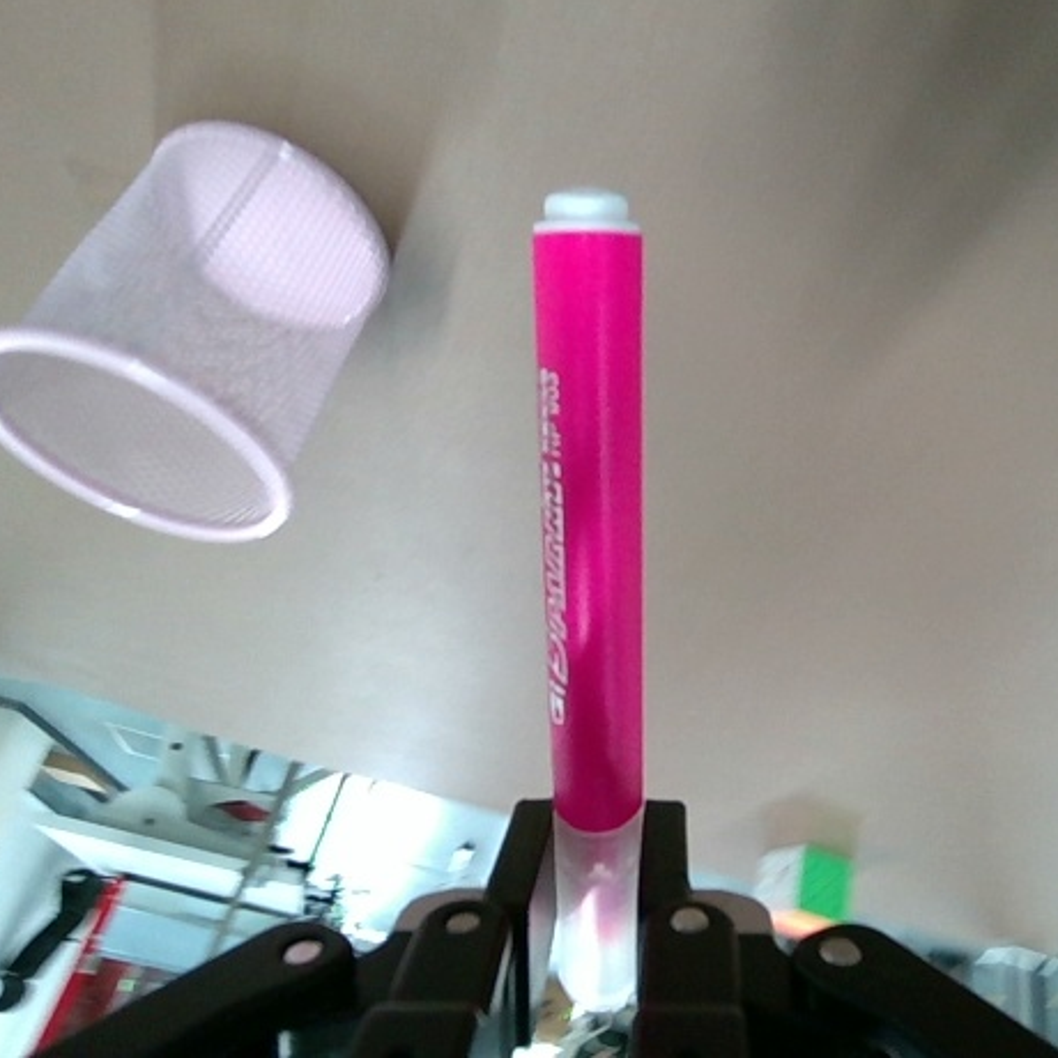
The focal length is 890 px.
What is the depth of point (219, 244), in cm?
25.0
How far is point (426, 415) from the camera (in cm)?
36.5
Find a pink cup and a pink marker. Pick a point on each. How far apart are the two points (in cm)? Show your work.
Pink cup: pixel (182, 334), depth ≈ 23.3 cm
Pink marker: pixel (594, 532), depth ≈ 11.3 cm
Offset in the image plane ≈ 12.7 cm
Depth offset = 23.3 - 11.3 = 12.0 cm
Total distance = sqrt(offset in the image plane^2 + depth offset^2) = sqrt(12.7^2 + 12.0^2) = 17.5 cm
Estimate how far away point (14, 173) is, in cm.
29.5
